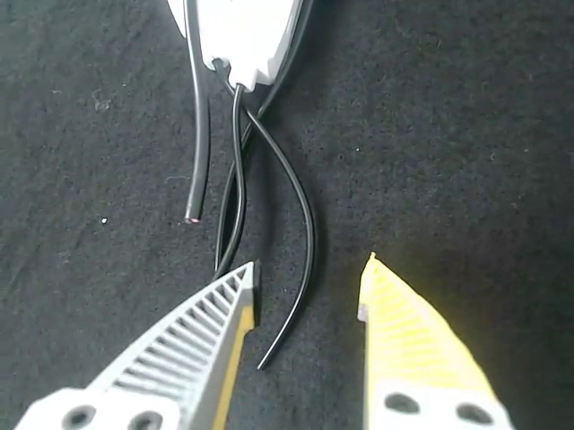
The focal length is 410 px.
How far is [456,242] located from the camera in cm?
13.8

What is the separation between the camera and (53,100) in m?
0.198

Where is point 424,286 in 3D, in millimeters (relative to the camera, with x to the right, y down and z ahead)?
(50, 26, 139)

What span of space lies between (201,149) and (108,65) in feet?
0.291

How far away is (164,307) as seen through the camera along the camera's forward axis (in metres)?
0.164

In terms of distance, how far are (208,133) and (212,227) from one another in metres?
0.041

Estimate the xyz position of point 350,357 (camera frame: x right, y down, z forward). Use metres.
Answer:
(0.025, 0.051, 0.142)

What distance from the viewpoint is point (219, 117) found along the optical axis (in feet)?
0.558

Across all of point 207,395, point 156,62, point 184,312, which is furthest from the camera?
point 156,62

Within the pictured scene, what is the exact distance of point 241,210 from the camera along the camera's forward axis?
148mm

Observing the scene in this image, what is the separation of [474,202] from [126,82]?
0.155 meters

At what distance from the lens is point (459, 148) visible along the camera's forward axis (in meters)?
0.143

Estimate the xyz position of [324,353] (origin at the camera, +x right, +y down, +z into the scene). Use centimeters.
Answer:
(1.7, 5.1, 14.4)

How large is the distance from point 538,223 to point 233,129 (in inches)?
4.34

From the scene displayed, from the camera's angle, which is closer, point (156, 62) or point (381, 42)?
point (381, 42)

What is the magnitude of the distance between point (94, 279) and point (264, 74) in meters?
0.111

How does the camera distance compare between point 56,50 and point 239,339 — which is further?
point 56,50

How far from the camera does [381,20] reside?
15.8cm

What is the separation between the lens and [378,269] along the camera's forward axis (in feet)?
0.432

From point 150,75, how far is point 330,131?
0.088m

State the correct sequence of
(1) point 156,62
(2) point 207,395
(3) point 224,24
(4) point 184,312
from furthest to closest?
1. (1) point 156,62
2. (3) point 224,24
3. (4) point 184,312
4. (2) point 207,395

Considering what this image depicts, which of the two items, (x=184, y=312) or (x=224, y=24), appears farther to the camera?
(x=224, y=24)

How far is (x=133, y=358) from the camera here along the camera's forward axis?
0.087 m
